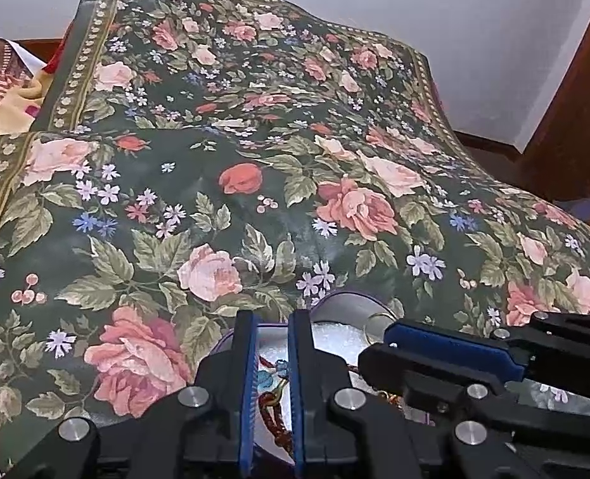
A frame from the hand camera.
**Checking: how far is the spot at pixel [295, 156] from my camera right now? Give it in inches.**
10.8 in

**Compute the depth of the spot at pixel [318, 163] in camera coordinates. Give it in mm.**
278 mm

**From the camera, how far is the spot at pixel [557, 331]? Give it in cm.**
13.4 cm

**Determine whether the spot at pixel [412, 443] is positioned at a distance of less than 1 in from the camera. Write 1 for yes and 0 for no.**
0

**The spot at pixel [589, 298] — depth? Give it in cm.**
25.0 cm

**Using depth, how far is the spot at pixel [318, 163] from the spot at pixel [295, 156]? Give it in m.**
0.017 m

